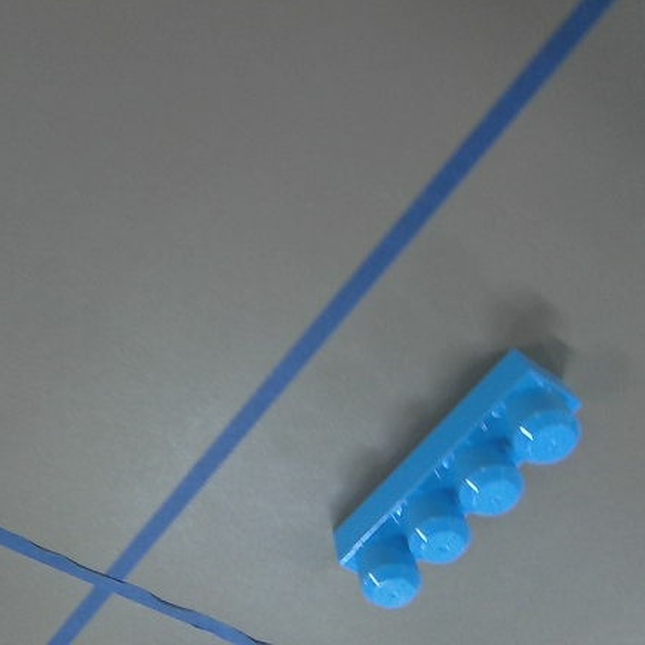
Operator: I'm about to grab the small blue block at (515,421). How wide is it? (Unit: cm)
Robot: about 4.0 centimeters
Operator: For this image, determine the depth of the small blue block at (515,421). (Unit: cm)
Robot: about 27.4 centimeters
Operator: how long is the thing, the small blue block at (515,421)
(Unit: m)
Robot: about 0.122 meters
